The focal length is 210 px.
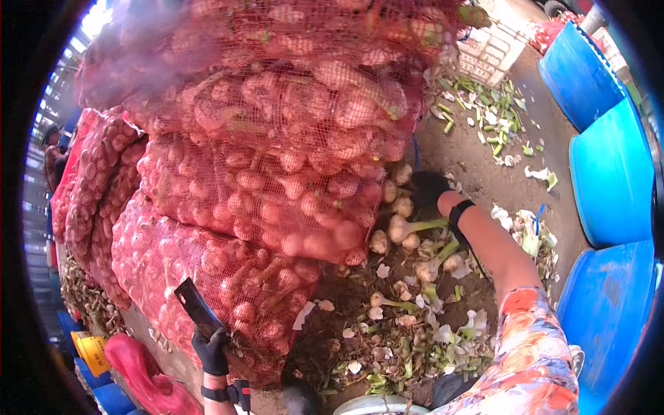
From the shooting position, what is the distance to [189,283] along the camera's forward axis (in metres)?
0.287

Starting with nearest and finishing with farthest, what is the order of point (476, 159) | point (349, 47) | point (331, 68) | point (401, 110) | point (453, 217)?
1. point (349, 47)
2. point (331, 68)
3. point (401, 110)
4. point (453, 217)
5. point (476, 159)

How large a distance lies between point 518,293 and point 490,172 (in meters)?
0.437

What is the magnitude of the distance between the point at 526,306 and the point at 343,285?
15.39 inches

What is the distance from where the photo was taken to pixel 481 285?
1.488 ft

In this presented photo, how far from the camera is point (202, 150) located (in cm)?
34.8

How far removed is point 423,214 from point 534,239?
0.344 m

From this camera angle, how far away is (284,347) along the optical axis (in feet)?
1.185

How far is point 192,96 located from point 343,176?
298mm

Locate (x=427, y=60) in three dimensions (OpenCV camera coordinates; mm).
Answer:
(125, -231, 246)

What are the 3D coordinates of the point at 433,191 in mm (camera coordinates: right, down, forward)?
(224, -49, 510)

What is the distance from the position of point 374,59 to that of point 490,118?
585 mm

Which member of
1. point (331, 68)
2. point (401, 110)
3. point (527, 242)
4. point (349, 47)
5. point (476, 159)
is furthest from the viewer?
point (476, 159)

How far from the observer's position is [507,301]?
0.199 m

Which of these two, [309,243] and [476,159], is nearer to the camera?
[309,243]

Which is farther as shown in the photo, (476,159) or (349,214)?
(476,159)

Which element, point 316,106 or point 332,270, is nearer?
point 316,106

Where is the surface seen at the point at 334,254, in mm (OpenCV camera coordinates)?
(-24, 89, 427)

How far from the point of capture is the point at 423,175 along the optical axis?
50.9 cm

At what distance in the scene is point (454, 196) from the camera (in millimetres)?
447

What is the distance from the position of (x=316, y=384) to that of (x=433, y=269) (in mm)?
438

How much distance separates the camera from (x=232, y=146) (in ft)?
1.149

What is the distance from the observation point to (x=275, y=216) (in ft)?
1.265
